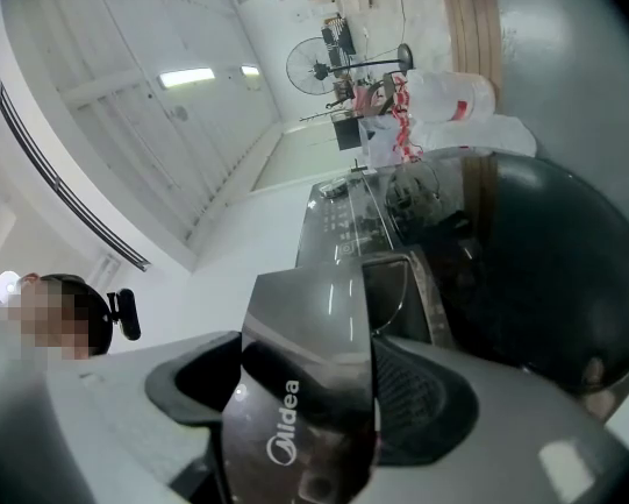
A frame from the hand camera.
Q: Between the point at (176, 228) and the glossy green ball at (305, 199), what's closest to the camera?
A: Can't see any glossy green ball
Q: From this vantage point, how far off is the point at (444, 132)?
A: 0.46 m
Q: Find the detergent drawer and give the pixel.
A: (305, 411)
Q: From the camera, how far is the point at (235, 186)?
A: 2.42 m
